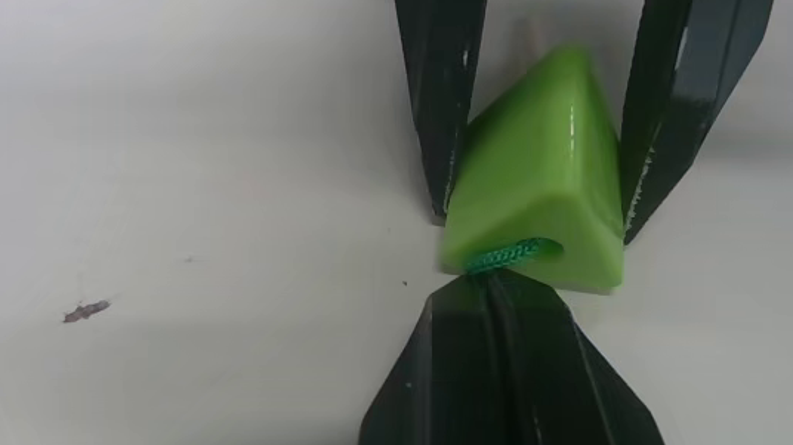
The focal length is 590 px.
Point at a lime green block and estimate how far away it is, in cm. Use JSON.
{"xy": [539, 176], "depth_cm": 8.7}
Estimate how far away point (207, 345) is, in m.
0.100
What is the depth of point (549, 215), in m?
0.087
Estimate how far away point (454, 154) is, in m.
0.104
